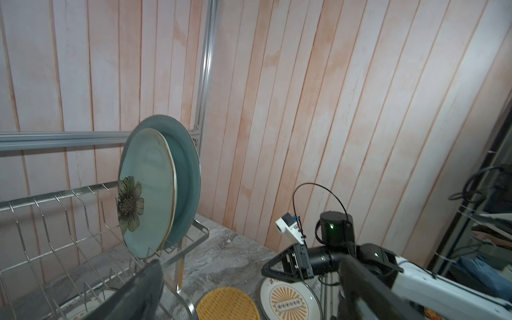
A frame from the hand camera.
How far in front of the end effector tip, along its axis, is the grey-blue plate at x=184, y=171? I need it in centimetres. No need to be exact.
18 centimetres
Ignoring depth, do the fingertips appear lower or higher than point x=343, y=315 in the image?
higher
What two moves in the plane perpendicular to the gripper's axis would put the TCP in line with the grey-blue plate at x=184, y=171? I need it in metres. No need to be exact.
0.10 metres left / 0.04 metres down
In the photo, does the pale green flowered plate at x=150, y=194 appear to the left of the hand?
yep
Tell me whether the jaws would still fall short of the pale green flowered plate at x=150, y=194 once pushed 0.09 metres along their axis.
yep
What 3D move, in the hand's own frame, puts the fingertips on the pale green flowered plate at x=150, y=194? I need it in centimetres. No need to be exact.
16 centimetres left / 8 centimetres down / 19 centimetres forward
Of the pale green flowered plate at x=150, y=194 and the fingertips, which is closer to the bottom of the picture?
the fingertips
